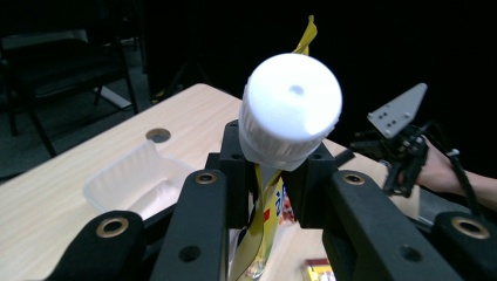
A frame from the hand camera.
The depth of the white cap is 65mm.
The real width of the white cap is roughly 25mm.
